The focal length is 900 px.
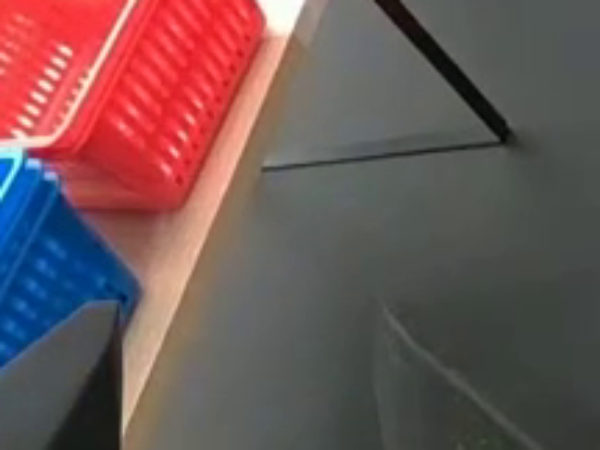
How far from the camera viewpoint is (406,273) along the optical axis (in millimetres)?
445

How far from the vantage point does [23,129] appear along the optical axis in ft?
1.341

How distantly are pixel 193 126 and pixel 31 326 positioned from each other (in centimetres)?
9.2

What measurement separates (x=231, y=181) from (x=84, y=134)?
0.060 metres

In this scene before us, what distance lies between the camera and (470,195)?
446mm

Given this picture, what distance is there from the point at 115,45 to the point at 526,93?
240mm

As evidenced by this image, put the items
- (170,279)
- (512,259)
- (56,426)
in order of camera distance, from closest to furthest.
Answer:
(56,426) → (170,279) → (512,259)

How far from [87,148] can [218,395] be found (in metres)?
0.223

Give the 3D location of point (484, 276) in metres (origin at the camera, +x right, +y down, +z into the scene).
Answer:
(0.080, 0.022, 0.417)

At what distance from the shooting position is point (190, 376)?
0.501 m

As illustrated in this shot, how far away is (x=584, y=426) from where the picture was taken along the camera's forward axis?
7.7 centimetres

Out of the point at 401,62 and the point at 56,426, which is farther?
the point at 401,62

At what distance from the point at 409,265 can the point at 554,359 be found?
0.092 metres

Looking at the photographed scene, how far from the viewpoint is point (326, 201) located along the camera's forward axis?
508 mm

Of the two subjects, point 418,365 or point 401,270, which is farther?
point 401,270

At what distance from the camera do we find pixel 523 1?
0.494 m

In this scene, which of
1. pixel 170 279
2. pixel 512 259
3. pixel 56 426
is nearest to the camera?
pixel 56 426

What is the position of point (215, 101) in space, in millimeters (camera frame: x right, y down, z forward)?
(-32, -46, 332)

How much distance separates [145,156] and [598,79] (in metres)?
0.233

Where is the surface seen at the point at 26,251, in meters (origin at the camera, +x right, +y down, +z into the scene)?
(-0.087, 0.008, 0.277)

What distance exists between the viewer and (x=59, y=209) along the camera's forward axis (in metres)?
0.286

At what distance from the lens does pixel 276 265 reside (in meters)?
0.506

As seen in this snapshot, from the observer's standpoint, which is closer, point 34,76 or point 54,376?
point 54,376
